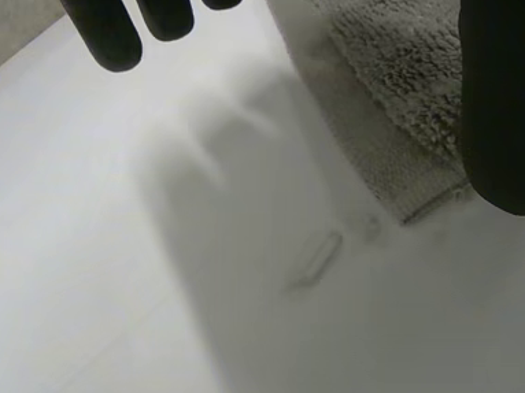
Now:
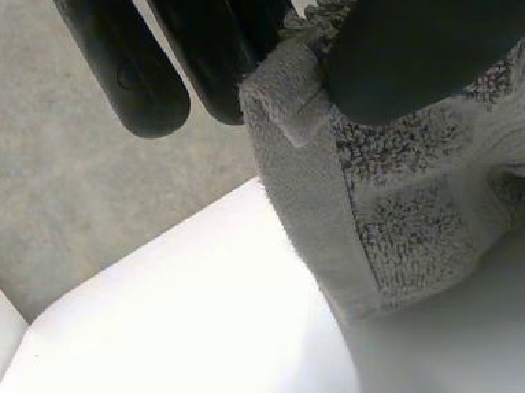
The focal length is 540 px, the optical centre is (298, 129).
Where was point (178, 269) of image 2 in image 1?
[50, 59]
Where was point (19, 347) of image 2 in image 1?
out of view
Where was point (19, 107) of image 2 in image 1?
out of view
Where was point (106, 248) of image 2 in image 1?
out of view
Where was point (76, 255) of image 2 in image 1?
out of view
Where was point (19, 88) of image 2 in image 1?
out of view
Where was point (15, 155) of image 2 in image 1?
out of view
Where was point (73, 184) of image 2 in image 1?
out of view
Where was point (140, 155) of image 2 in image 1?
out of view
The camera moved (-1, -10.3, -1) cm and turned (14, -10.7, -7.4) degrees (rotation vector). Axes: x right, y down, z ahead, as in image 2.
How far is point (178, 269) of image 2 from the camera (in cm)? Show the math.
Same point in image 1: (50, 59)
Lens distortion: small
Corrected for the turn = (50, 59) rotated by (-14, 10.7, 7.4) degrees = (167, 169)
Disparity in y = 169 - 269 = -100 px
Pixels from centre = 169 - 129 = 40 px
Depth = (focal length · move down - pixels from centre · move ahead) / disparity = (540 · (-10.3) - 40 · (-1)) / (-100) = (-5562 - (-40)) / (-100) = -5522 / (-100) = 55.2 cm
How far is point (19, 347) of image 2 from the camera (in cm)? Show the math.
Same point in image 1: out of view, so can't triangulate
Estimated depth ≈ 56.3 cm
